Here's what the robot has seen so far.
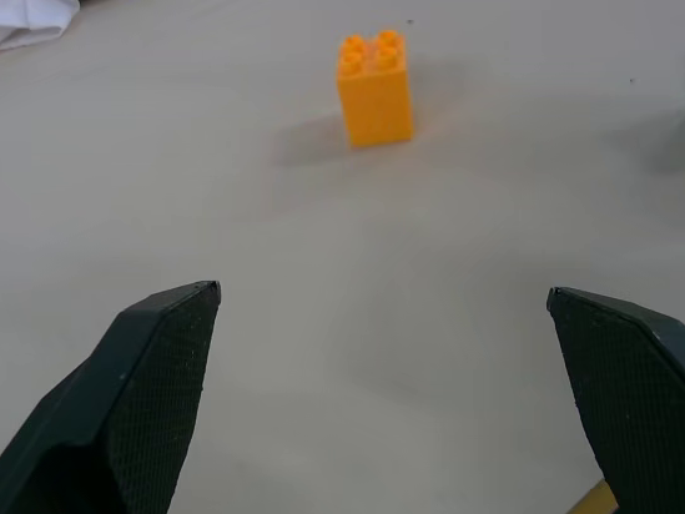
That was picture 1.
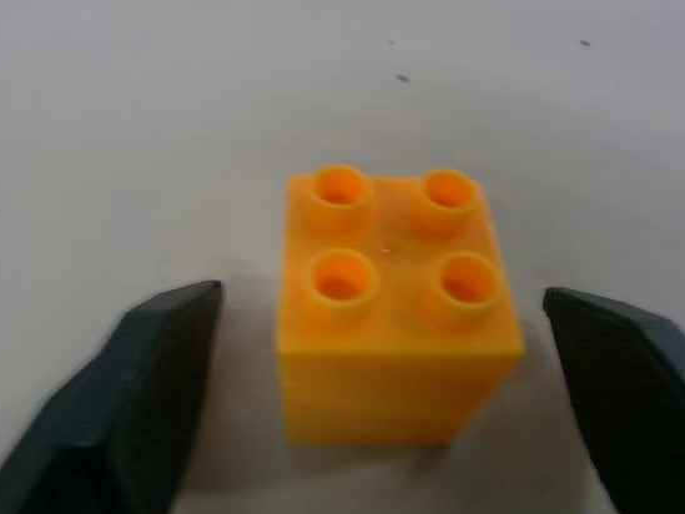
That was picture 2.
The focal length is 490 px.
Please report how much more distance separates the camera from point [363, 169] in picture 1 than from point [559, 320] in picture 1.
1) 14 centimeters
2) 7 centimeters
1
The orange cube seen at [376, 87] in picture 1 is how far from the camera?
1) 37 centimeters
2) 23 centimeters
2
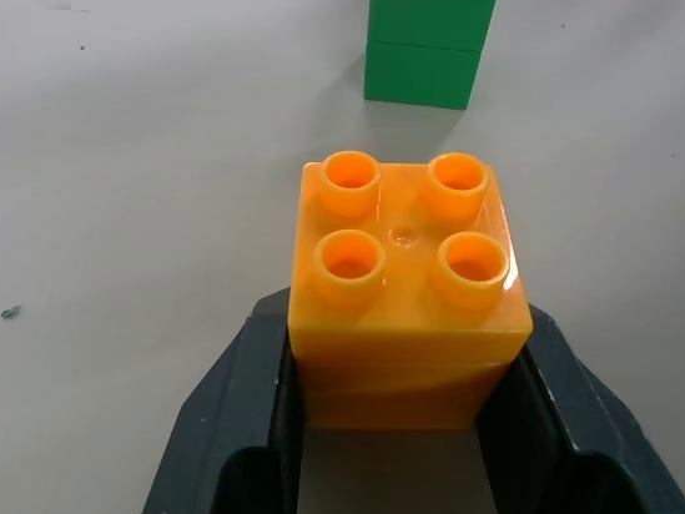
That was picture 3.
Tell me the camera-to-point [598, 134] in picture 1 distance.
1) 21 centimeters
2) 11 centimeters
1
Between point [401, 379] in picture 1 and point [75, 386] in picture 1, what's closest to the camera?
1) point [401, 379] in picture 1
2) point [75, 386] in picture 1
2
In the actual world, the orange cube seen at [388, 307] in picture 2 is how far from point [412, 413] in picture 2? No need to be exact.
2 centimeters
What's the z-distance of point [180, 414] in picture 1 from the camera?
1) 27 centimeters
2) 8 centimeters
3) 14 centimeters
2
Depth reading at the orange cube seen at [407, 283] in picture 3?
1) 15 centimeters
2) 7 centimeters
2
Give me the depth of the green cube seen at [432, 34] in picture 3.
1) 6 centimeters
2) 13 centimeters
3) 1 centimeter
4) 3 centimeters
2
